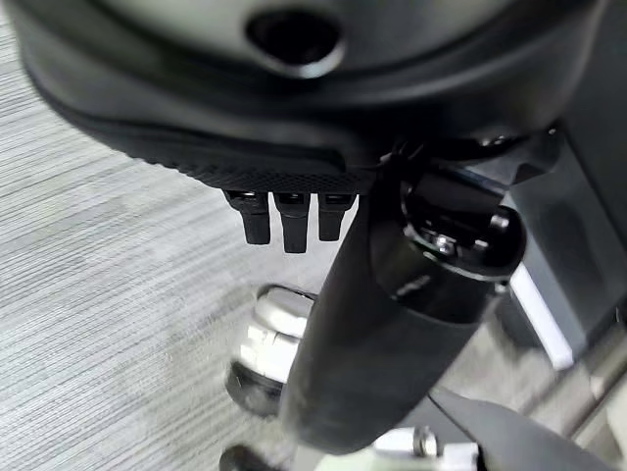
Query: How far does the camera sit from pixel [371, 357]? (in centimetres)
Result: 8.7 cm
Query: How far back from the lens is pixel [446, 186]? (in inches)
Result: 2.7 in
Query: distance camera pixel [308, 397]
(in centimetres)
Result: 11.4 cm
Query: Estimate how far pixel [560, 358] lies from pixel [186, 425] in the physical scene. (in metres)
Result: 0.716 m
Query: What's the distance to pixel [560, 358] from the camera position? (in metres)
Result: 0.582 m
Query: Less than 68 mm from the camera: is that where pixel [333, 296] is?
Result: no
